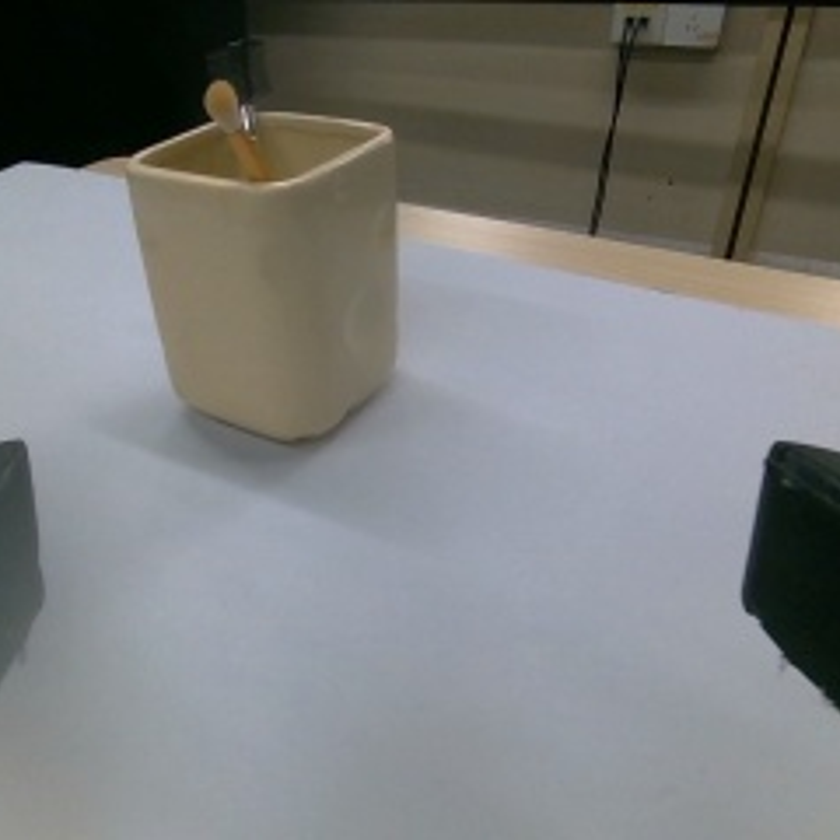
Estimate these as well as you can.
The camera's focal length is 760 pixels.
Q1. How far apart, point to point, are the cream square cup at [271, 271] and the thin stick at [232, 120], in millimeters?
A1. 53 millimeters

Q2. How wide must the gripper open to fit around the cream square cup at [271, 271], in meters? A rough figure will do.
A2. Something like 0.09 meters.

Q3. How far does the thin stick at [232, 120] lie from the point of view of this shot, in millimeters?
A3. Approximately 227 millimeters.

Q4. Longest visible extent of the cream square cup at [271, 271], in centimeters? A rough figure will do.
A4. Looks like 14 centimeters.

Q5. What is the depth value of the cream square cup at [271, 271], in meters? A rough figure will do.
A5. 0.26 meters.

